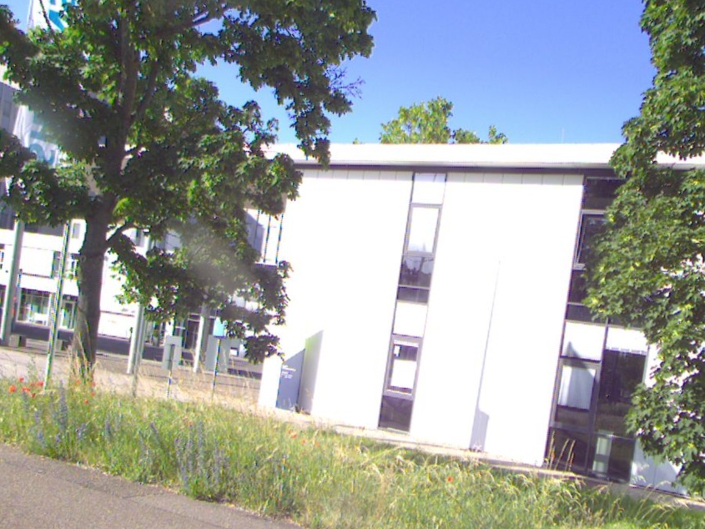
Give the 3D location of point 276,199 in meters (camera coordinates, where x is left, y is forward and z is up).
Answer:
(1.17, 13.16, 0.95)

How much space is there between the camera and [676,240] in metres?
9.19

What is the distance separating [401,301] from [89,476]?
1701 centimetres

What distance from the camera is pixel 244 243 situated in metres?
17.1

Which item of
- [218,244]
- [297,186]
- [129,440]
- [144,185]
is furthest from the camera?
[218,244]

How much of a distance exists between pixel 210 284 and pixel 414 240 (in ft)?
35.9

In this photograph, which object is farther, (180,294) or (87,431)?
(180,294)

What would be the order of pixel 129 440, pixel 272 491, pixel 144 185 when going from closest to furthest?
pixel 272 491 → pixel 129 440 → pixel 144 185

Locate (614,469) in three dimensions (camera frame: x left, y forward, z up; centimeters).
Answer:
(-671, 2029, -501)

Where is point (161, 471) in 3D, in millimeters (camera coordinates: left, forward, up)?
(1940, 8329, -2036)

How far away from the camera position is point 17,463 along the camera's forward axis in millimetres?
8470

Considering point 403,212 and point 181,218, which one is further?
point 403,212

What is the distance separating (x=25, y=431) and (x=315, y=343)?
55.1 feet

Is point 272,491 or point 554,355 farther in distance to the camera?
point 554,355

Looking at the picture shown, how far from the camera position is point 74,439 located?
9167 mm

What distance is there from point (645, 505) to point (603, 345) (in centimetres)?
579

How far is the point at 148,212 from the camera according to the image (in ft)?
49.2

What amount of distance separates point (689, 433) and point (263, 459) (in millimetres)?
4544

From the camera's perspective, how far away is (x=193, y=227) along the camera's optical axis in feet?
59.6

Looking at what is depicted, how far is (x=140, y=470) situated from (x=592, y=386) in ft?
49.9

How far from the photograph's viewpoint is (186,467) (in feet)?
26.0

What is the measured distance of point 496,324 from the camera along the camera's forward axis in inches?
902

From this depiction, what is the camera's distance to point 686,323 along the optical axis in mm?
8502
